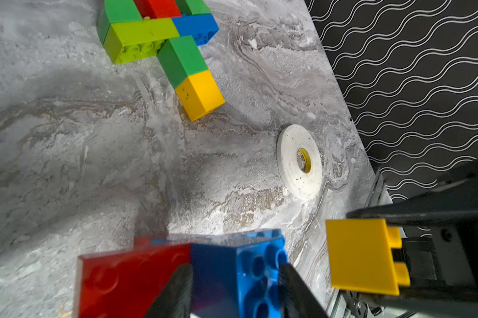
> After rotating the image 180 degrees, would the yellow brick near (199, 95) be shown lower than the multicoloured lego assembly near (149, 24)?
No
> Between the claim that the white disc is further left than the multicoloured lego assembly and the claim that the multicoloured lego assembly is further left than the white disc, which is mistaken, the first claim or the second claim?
The first claim
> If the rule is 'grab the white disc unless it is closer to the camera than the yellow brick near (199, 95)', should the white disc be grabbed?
Yes
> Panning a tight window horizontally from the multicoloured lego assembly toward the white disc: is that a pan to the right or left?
Right
